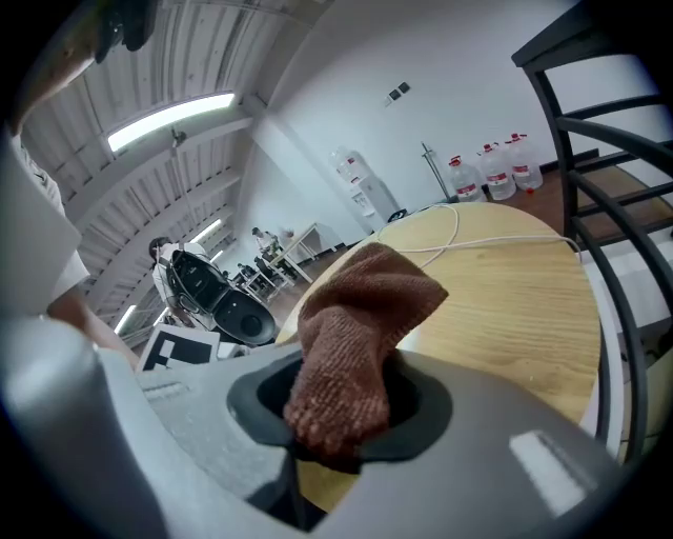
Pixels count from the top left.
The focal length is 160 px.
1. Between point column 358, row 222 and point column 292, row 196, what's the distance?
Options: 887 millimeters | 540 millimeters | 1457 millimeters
1457 millimeters
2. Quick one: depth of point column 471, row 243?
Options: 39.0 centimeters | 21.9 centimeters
21.9 centimeters
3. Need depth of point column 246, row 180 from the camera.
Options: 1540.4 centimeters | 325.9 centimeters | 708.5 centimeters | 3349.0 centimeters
325.9 centimeters
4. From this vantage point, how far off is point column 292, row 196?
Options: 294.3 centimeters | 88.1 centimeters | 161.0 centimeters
294.3 centimeters
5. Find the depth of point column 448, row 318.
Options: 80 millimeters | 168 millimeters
168 millimeters
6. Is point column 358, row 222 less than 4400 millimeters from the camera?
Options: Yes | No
Yes
